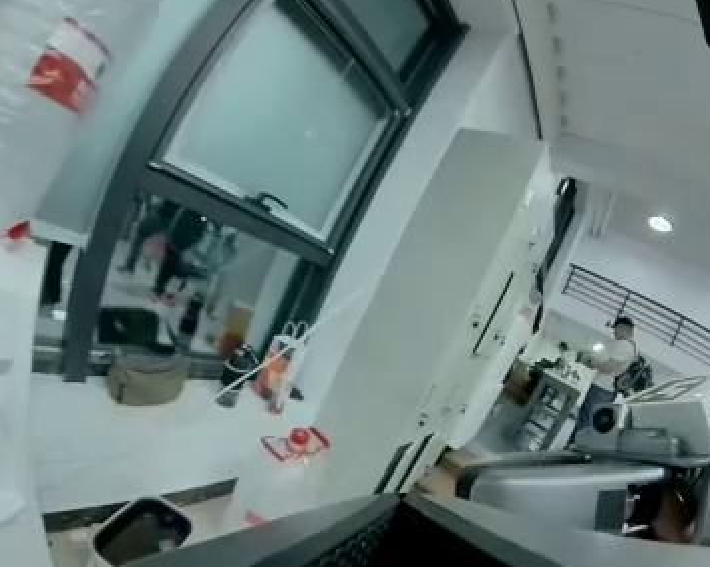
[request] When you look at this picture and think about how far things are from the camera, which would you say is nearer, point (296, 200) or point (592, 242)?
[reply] Of point (296, 200) and point (592, 242), the one in front from the camera's view is point (296, 200).
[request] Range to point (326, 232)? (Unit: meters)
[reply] The camera is separated from point (326, 232) by 1.45 m.
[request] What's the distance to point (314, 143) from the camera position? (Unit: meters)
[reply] The distance from the camera to point (314, 143) is 1.26 m.
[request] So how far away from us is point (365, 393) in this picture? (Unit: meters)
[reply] From the look of it, point (365, 393) is 1.19 m from the camera.
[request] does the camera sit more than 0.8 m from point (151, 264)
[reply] yes
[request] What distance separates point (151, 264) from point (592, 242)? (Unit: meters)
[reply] Point (151, 264) and point (592, 242) are 7.73 m apart.
